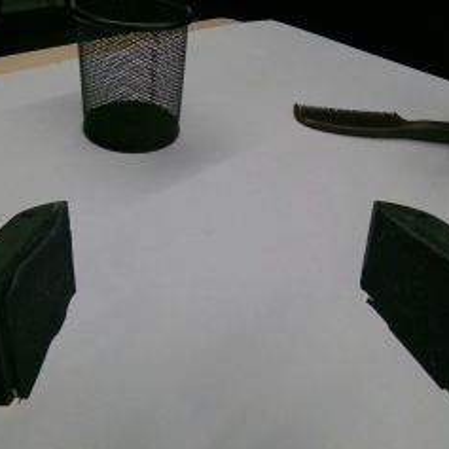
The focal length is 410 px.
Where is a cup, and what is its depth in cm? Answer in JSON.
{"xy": [129, 31], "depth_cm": 26.8}
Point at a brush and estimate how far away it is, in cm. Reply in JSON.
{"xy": [368, 124], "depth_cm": 39.4}
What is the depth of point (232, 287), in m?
0.237
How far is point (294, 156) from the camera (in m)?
0.355
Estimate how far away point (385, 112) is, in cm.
40.9
